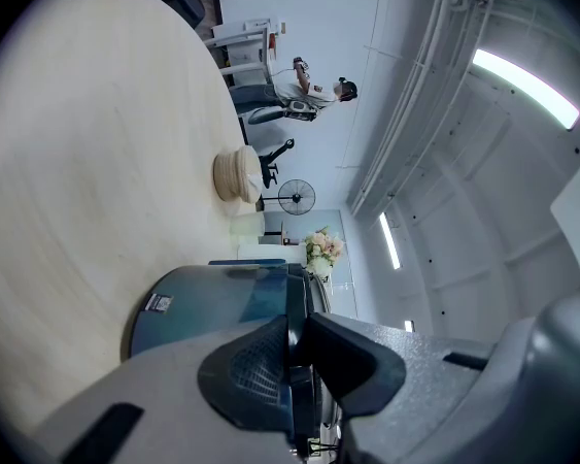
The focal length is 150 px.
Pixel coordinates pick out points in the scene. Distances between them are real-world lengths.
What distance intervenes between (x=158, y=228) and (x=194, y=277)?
0.099 meters

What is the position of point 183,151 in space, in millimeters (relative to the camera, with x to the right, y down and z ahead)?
(-195, -150, 238)

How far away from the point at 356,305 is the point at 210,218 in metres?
3.951

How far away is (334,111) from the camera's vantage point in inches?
95.50

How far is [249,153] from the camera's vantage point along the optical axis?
15.55 inches

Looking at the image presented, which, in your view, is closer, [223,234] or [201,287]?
[201,287]

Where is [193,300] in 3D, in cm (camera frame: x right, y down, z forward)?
(-9.5, 6.6, 13.1)

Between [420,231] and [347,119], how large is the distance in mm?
2909

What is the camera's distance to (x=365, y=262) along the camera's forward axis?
12.642ft

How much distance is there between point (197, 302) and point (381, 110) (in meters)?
3.771

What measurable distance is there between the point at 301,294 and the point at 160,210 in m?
0.227

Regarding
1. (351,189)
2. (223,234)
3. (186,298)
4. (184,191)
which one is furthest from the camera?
(351,189)

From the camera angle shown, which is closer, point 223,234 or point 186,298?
point 186,298

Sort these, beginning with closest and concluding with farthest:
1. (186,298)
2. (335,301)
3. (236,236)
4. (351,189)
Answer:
(186,298) → (236,236) → (335,301) → (351,189)

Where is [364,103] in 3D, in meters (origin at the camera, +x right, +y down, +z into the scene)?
(1.347, -2.392, 2.235)

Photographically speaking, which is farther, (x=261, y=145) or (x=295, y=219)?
(x=295, y=219)

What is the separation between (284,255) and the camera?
0.519 metres

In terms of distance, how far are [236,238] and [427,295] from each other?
363.0 centimetres

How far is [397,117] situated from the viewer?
1.973m

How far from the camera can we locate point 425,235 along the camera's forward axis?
9.074 feet

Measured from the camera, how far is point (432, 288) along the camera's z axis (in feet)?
7.781

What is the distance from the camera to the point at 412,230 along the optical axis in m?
3.032

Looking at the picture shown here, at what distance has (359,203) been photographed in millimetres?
3980
